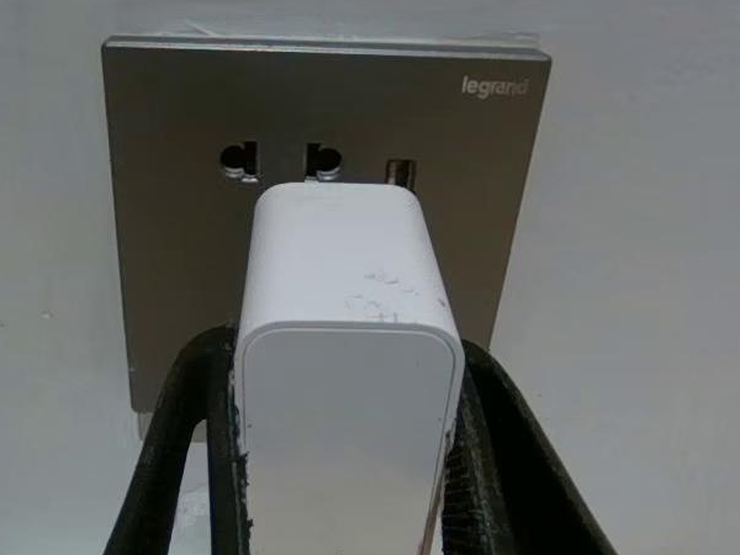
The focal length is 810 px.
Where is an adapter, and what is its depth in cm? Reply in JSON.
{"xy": [344, 428], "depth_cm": 11.0}
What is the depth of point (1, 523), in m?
0.23
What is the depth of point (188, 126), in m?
0.16
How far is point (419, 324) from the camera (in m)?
0.10
